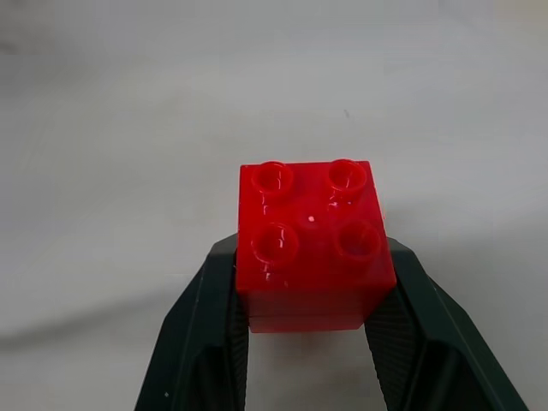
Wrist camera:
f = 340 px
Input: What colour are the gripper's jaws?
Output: The gripper's jaws are black.
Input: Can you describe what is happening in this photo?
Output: A gripper with two dark jaws is holding a glossy red toy block with four round studs on its top. Beneath it is a plain, pale surface with soft shadows and little else in view.
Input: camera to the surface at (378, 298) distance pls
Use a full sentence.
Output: Along the camera's viewing axis, the surface at (378, 298) is 7.1 cm out.
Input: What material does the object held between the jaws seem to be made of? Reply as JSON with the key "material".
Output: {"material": "plastic"}
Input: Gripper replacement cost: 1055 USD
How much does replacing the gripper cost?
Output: Replacing the gripper costs 1055 USD.
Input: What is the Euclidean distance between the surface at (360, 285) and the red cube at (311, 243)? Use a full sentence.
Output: distance from the surface at (360, 285) to the red cube at (311, 243) is roughly 1.3 cm
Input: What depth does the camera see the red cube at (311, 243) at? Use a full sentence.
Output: The camera is separated from the red cube at (311, 243) by 6.9 cm.
